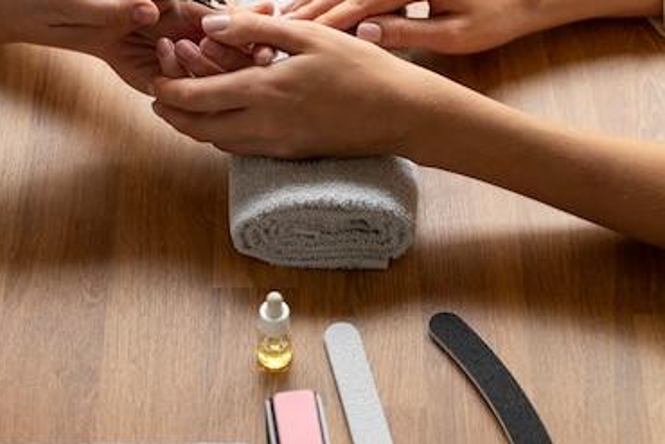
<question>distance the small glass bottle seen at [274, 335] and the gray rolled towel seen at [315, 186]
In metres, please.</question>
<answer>0.11</answer>
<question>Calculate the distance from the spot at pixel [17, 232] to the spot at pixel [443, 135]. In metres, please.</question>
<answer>0.29</answer>
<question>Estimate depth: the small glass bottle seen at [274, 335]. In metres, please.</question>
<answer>1.29</answer>
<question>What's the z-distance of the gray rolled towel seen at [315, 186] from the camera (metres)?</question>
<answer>1.34</answer>
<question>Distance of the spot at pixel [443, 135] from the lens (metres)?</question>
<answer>1.37</answer>
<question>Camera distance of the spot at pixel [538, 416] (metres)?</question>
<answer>1.29</answer>
